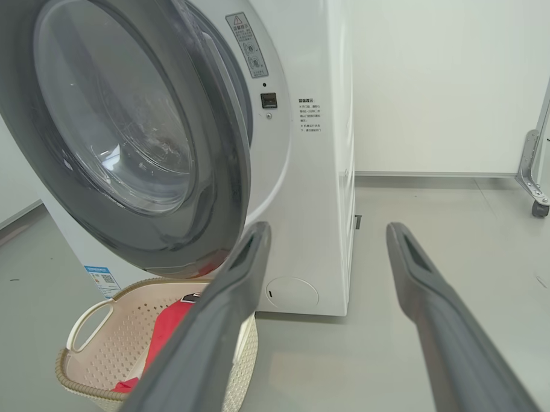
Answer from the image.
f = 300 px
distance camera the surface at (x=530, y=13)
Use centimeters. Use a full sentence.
In camera coordinates, the surface at (x=530, y=13) has a depth of 65.5 cm.
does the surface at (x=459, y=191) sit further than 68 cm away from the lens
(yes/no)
Yes
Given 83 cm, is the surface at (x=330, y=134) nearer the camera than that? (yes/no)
Yes
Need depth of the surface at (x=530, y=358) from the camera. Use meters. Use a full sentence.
Measured from the camera, the surface at (x=530, y=358) is 0.464 m away.
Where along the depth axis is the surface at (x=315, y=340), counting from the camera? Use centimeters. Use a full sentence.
The camera is separated from the surface at (x=315, y=340) by 58.2 cm.
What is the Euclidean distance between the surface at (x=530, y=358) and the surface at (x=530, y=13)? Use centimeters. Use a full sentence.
A string stretched from the surface at (x=530, y=358) to the surface at (x=530, y=13) would measure 82.2 cm.
